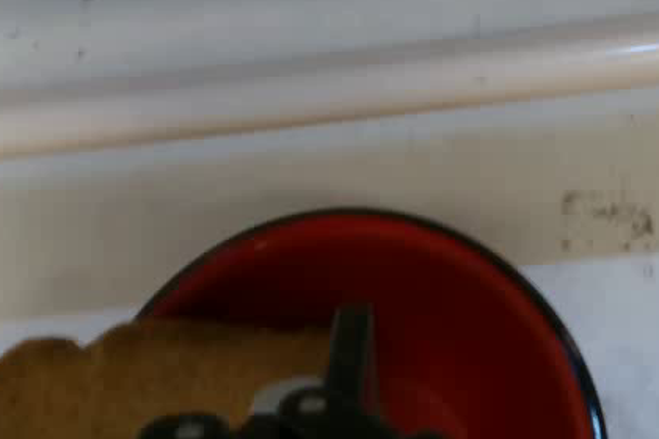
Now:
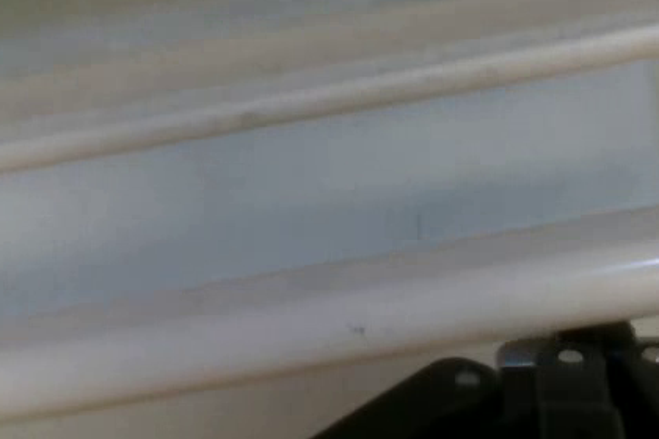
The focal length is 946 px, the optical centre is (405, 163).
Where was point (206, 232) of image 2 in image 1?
[299, 20]
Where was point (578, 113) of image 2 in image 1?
out of view
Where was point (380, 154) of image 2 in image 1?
out of view
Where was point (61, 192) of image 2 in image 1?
out of view
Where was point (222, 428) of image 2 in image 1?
[313, 168]
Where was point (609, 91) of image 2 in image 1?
out of view
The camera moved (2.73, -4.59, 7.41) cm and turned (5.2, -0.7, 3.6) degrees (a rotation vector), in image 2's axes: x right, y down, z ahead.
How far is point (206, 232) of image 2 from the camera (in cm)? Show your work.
Same point in image 1: (299, 20)
Lens distortion: small
Without the rotation = (299, 20) rotated by (-5.2, 0.7, -3.6) degrees = (306, 113)
Disparity in y = 113 - 232 = -119 px
Pixels from centre = 113 - 163 = -50 px
Depth = (focal length × move down - pixels from centre × move ahead) / disparity = (946 × (-4.59) - (-50) × 7.41) / (-119) = (-4342.14 - (-370.5)) / (-119) = -3971.64 / (-119) = 33.4 cm
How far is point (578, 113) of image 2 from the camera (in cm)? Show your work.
Same point in image 1: out of view, so can't triangulate
Depth ≈ 33.6 cm
